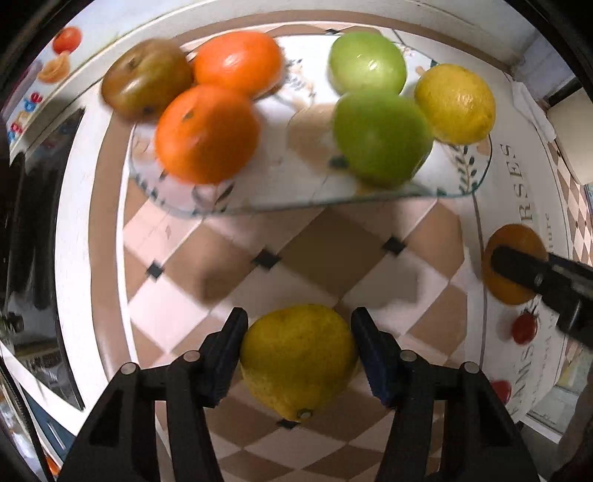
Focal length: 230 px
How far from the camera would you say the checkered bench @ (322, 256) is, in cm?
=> 14.4 centimetres
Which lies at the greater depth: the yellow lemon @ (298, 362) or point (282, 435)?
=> point (282, 435)
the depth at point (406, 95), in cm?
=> 14.4 centimetres
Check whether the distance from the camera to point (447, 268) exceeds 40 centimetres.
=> no
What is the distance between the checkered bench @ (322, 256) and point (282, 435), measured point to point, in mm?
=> 142 millimetres
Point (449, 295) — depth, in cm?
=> 14.1 centimetres
